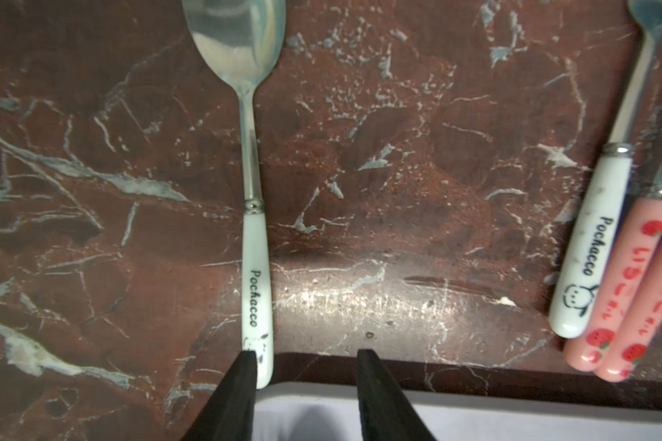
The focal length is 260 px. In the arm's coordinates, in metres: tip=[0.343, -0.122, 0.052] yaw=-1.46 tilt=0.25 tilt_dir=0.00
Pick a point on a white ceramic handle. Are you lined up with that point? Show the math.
White ceramic handle: pixel (586, 257)
Spot straight below the gripper: (304, 301)
Error right in the image ≈ 0.126 m
Error up in the image ≈ 0.025 m
Image right, in the arm's axes = (cos(yaw), sin(yaw)) = (cos(-1.46), sin(-1.46)) = (0.111, -0.994)
Image up, in the arm's axes = (-sin(yaw), cos(yaw)) = (0.994, 0.111)
Move = error right * image right + error up * image up = 0.126 * (0.111, -0.994) + 0.025 * (0.994, 0.111) = (0.039, -0.122) m
New position = tip + move = (0.343, -0.122) + (0.039, -0.122) = (0.382, -0.244) m
Distance to move = sqrt(0.039^2 + (-0.122)^2) = 0.128 m
Lined up (within 0.02 m)? 0.128 >= 0.02, so no
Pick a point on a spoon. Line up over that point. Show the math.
Spoon: pixel (234, 10)
Spot straight below the gripper: (304, 301)
Error right in the image ≈ -0.024 m
Error up in the image ≈ 0.115 m
Image right, in the arm's axes = (cos(yaw), sin(yaw)) = (cos(-1.46), sin(-1.46)) = (0.111, -0.994)
Image up, in the arm's axes = (-sin(yaw), cos(yaw)) = (0.994, 0.111)
Move = error right * image right + error up * image up = -0.024 * (0.111, -0.994) + 0.115 * (0.994, 0.111) = (0.112, 0.037) m
New position = tip + move = (0.343, -0.122) + (0.112, 0.037) = (0.455, -0.085) m
Distance to move = sqrt(0.112^2 + 0.037^2) = 0.118 m
Lined up to begin with (within 0.02 m)? 0.118 >= 0.02, so no
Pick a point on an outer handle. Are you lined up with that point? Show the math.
Outer handle: pixel (601, 332)
Spot straight below the gripper: (304, 301)
Error right in the image ≈ 0.140 m
Error up in the image ≈ -0.010 m
Image right, in the arm's axes = (cos(yaw), sin(yaw)) = (cos(-1.46), sin(-1.46)) = (0.111, -0.994)
Image up, in the arm's axes = (-sin(yaw), cos(yaw)) = (0.994, 0.111)
Move = error right * image right + error up * image up = 0.140 * (0.111, -0.994) + (-0.010) * (0.994, 0.111) = (0.006, -0.140) m
New position = tip + move = (0.343, -0.122) + (0.006, -0.140) = (0.349, -0.262) m
Distance to move = sqrt(0.006^2 + (-0.140)^2) = 0.140 m
Lined up (within 0.02 m)? 0.140 >= 0.02, so no
